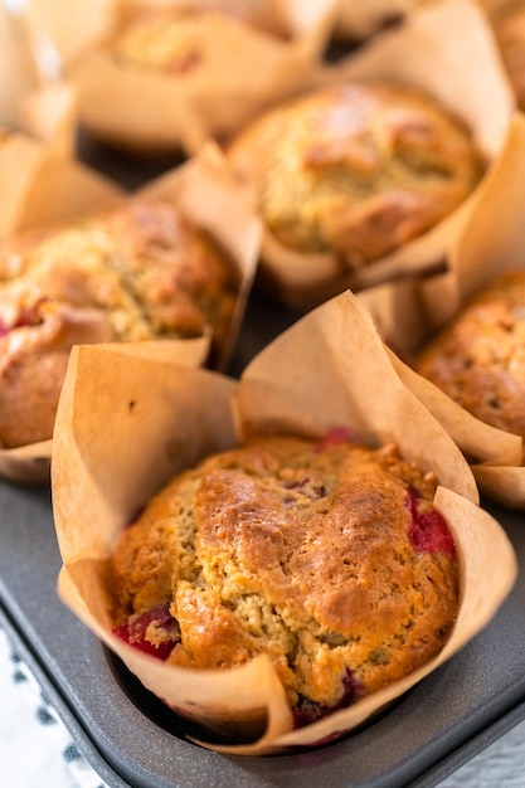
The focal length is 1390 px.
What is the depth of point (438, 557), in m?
0.274
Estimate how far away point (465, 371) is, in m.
0.310
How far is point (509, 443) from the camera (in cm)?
28.6
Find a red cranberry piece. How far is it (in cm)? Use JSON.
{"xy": [141, 626], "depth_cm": 27.3}
